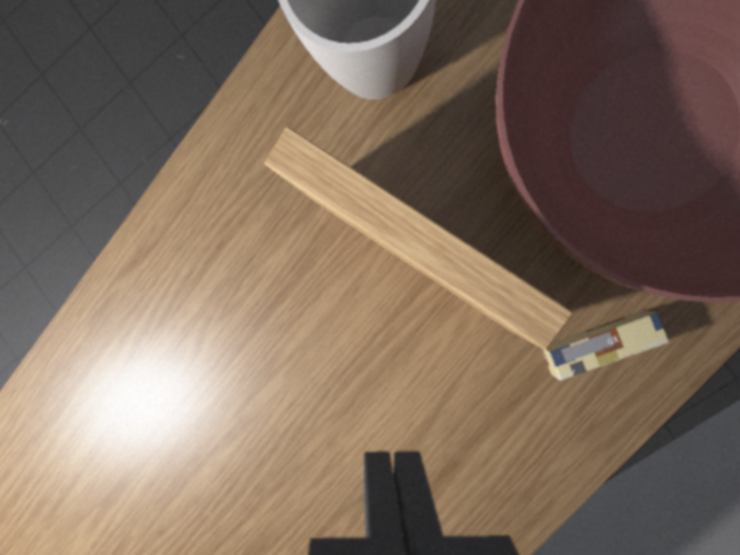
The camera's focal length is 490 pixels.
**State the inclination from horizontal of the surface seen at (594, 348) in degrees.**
approximately 0 deg

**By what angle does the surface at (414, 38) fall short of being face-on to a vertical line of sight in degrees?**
approximately 87 deg

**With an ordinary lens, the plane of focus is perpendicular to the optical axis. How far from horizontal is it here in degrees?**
approximately 7 deg

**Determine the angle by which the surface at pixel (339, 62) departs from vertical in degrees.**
approximately 3 deg

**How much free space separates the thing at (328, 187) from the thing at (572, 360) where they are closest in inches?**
approximately 0.9 inches

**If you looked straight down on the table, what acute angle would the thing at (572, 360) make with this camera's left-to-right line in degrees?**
approximately 22 deg

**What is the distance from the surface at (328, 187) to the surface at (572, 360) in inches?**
approximately 7.4 inches

